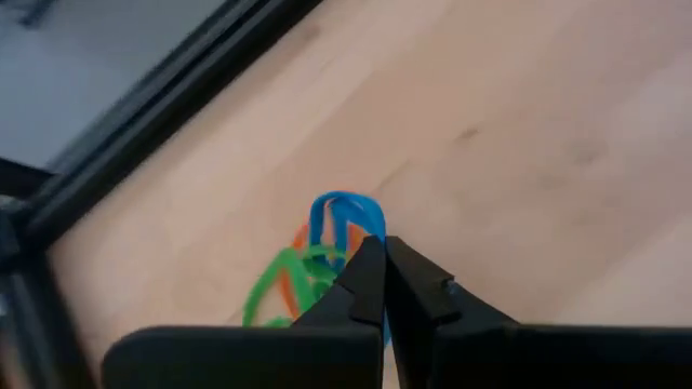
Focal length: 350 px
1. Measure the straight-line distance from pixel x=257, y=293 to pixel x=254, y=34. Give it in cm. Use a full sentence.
A straight line from pixel x=257, y=293 to pixel x=254, y=34 would be 14.5 cm long.
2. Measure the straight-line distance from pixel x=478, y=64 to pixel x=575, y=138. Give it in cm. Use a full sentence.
A straight line from pixel x=478, y=64 to pixel x=575, y=138 would be 5.8 cm long.
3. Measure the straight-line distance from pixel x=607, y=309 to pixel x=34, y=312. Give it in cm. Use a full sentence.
A straight line from pixel x=607, y=309 to pixel x=34, y=312 would be 28.2 cm long.
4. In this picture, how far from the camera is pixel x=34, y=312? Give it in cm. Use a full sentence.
Seen from the camera, pixel x=34, y=312 lies at a depth of 19.1 cm.
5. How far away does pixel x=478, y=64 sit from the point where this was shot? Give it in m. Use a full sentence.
In this image, the depth of pixel x=478, y=64 is roughly 0.175 m.
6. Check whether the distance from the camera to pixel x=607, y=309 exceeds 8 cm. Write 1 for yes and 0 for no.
1
